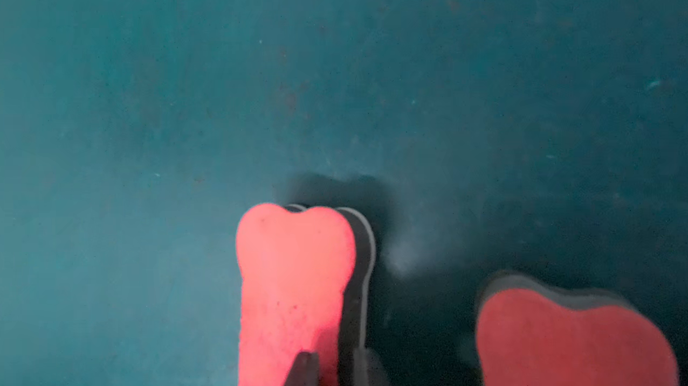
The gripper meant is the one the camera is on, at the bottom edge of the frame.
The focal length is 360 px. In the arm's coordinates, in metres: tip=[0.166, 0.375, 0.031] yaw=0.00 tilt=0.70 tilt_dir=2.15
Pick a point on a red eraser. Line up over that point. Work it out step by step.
Red eraser: pixel (290, 303)
Going straight down, the gripper lands at: (338, 383)
Gap right in the image ≈ -0.012 m
Gap up in the image ≈ 0.019 m
Image right, in the arm's axes = (cos(yaw), sin(yaw)) = (cos(0.00), sin(0.00)) = (1.000, 0.000)
Image up, in the arm's axes = (-sin(yaw), cos(yaw)) = (0.000, 1.000)
Move = gap right × image right + gap up × image up = -0.012 × (1.000, 0.000) + 0.019 × (0.000, 1.000) = (-0.012, 0.019) m
New position = tip + move = (0.166, 0.375) + (-0.012, 0.019) = (0.154, 0.394) m
Length of the move = √((-0.012)² + 0.019²) = 0.022 m
Lined up before moving (within 0.02 m)? 0.022 ≥ 0.02, so no
